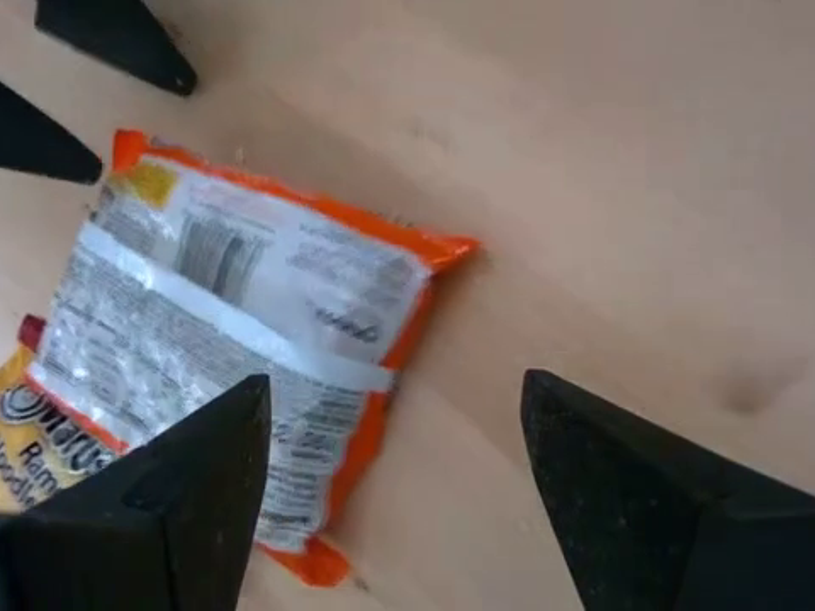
With 4 centimeters more along my pointing direction, would I still be short of the packet near column 238, row 279? Answer in JSON.
Answer: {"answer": true}
Where's the packet near column 238, row 279 relative to the claw, left or right? Answer in JSON.
Answer: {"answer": "left"}
